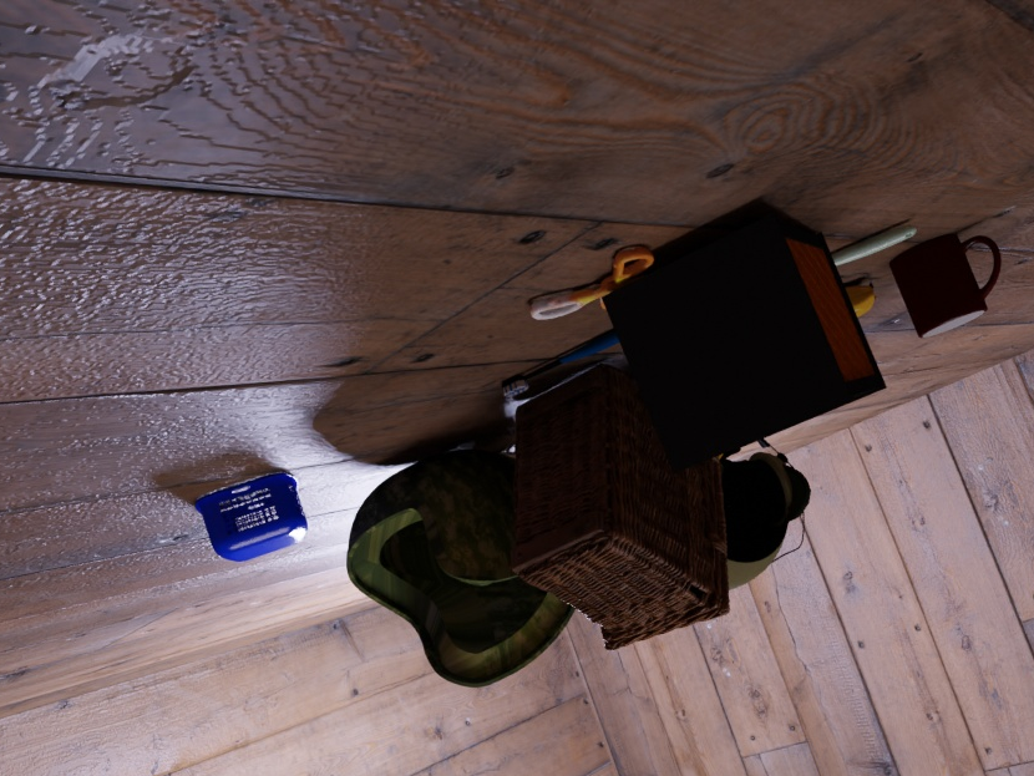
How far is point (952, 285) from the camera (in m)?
1.121
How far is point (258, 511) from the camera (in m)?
1.088
